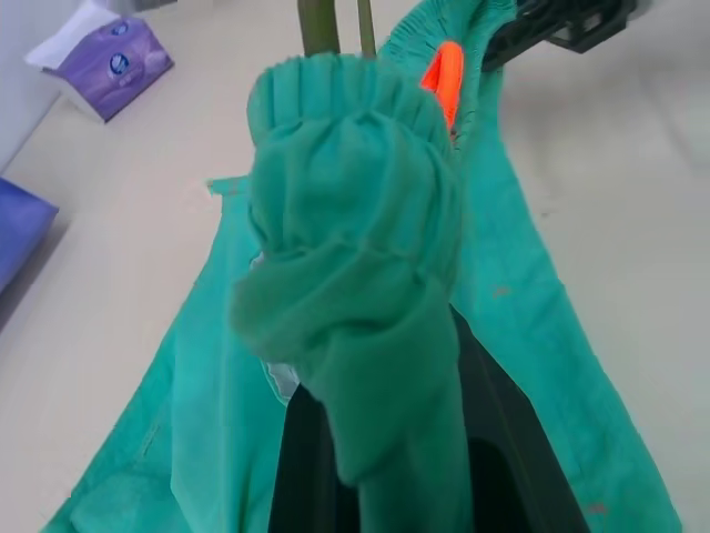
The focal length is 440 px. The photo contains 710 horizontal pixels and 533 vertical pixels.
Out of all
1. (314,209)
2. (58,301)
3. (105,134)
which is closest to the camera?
(314,209)

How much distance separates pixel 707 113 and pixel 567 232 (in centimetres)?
11.6

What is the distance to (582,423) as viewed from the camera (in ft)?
0.575

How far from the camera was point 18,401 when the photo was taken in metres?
0.311

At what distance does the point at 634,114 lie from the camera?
0.271 meters

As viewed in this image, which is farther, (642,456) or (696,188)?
(696,188)

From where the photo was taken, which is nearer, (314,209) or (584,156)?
(314,209)

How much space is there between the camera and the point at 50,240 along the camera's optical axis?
41.1 cm

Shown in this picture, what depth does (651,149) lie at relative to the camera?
25.4 cm

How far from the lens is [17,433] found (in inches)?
11.59

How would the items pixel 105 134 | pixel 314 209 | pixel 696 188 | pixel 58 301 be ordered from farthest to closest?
1. pixel 105 134
2. pixel 58 301
3. pixel 696 188
4. pixel 314 209

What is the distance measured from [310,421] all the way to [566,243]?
0.217 m

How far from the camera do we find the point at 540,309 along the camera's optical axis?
7.94 inches

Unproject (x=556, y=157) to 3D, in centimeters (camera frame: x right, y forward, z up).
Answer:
(12.6, 27.2, 7.2)

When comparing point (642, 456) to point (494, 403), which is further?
point (642, 456)

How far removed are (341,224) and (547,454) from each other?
44 mm

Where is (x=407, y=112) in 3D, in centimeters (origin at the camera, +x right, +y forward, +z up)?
(0.9, 7.2, 2.6)

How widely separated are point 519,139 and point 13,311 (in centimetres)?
42.8

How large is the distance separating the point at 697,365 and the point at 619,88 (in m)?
0.192

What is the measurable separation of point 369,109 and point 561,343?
16.0 cm

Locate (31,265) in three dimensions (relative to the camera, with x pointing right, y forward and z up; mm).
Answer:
(-299, 398, 5)

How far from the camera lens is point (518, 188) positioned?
259 mm

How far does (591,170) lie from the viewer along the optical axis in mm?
259
